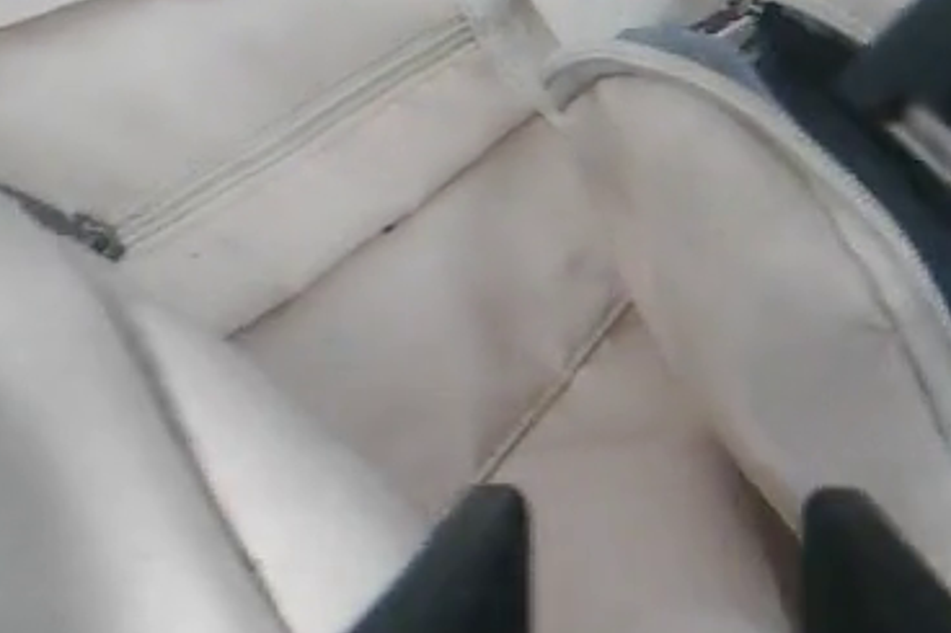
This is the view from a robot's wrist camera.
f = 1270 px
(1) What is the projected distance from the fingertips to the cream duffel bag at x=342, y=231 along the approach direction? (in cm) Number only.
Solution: 20.2
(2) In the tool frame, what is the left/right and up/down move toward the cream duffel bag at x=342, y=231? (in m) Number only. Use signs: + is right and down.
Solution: -0.080, 0.039
